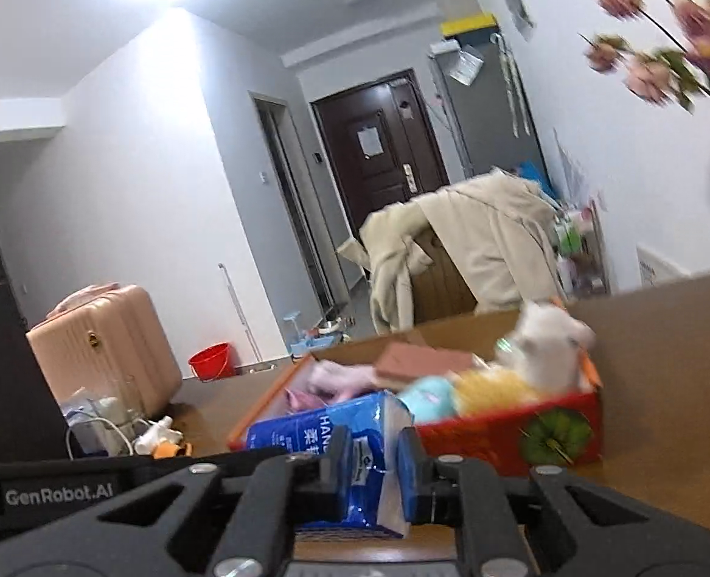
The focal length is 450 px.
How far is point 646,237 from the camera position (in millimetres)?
1227

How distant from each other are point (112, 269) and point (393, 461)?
11.909 feet

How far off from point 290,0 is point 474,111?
179.7cm

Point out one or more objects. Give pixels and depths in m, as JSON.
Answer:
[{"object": "pack", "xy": [362, 424], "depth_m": 0.141}]

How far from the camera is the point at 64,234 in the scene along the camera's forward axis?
10.664 ft

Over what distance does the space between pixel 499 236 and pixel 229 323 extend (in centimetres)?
237.3

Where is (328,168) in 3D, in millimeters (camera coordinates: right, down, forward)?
(-299, -1323, 4860)

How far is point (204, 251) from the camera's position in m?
2.98

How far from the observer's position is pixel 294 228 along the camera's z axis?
372.3 cm

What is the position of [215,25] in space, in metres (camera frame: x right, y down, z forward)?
(-1.120, -2.119, 3.061)

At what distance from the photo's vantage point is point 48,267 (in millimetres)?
3390

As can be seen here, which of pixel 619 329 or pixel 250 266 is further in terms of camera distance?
pixel 250 266

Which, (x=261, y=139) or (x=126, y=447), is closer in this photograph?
(x=126, y=447)

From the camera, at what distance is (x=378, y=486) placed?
0.409ft

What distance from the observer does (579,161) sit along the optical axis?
1860 millimetres

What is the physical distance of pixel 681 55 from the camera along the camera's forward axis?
47.1 cm

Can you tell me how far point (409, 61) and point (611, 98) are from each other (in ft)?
11.97
